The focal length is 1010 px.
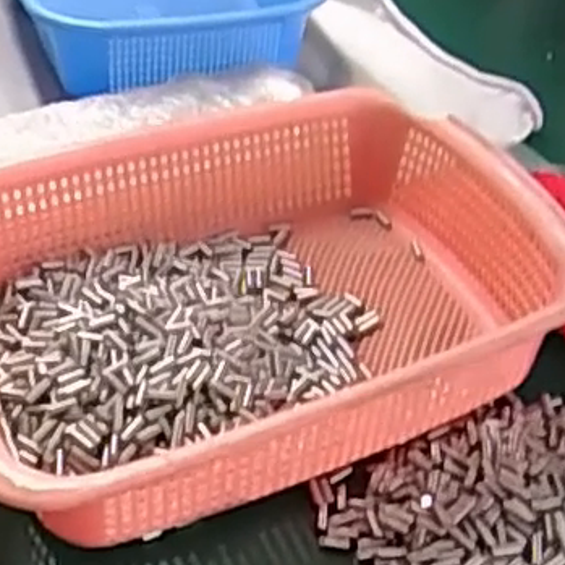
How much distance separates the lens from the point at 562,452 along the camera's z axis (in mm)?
462

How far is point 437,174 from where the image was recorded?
0.57 metres

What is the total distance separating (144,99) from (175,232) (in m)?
0.11

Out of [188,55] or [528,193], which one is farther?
[188,55]

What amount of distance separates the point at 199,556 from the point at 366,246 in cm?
21.2

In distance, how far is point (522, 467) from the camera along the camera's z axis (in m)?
0.45

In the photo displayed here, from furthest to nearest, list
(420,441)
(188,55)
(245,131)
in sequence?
(188,55) → (245,131) → (420,441)

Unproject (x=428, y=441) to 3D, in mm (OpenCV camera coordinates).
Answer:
(68, 73, 472)

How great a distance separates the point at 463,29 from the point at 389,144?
0.40 m

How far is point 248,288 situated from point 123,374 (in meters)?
0.11

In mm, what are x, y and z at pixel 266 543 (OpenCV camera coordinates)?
(-6, 111, 443)

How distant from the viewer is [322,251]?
0.58 meters

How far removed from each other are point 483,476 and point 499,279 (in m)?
0.12

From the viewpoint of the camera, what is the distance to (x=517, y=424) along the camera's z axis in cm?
48.1

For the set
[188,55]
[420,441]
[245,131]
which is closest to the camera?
[420,441]

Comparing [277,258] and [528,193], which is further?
[277,258]

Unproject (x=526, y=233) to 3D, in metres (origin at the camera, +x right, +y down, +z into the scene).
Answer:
(0.122, -0.024, 0.499)

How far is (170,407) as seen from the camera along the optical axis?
452mm

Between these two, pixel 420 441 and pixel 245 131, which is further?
pixel 245 131

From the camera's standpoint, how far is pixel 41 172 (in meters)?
0.52

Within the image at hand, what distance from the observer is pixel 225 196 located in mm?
579

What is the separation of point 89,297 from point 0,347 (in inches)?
1.87

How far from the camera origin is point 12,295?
52.1cm
